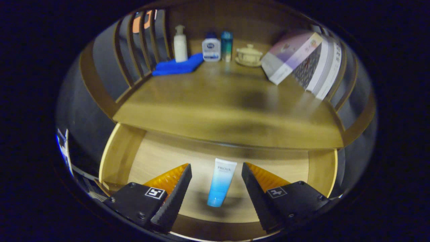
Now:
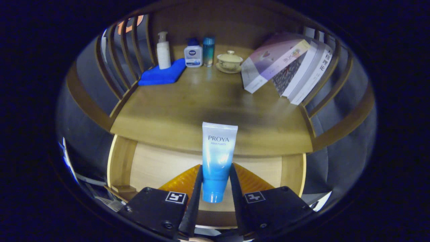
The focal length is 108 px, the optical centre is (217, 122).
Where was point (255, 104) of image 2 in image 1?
[281, 97]
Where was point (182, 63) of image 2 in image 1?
[200, 56]
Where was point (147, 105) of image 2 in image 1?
[160, 92]
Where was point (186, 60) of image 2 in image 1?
[204, 54]
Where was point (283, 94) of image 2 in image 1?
[308, 87]
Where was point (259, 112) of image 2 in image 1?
[288, 103]
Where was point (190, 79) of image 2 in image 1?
[208, 71]
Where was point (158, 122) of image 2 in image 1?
[169, 108]
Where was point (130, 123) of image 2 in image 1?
[136, 111]
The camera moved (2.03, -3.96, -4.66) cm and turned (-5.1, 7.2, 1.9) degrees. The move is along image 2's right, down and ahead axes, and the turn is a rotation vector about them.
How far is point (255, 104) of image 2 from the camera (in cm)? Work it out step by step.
Same point in image 1: (281, 97)
Lens distortion: too large to triangulate
Depth ≈ 25.4 cm
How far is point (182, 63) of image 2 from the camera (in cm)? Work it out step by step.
Same point in image 1: (200, 56)
Lens distortion: too large to triangulate
Depth ≈ 32.1 cm
